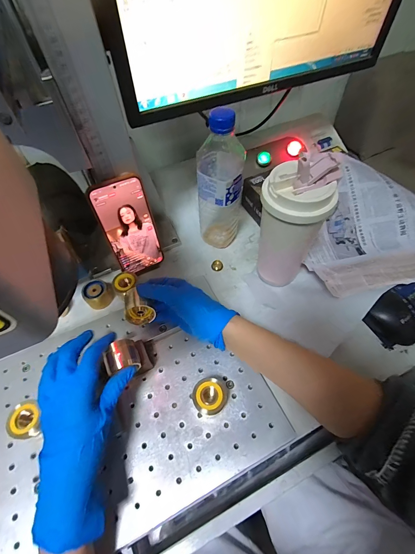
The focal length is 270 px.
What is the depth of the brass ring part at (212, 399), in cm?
33.4
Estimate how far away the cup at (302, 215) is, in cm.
37.2
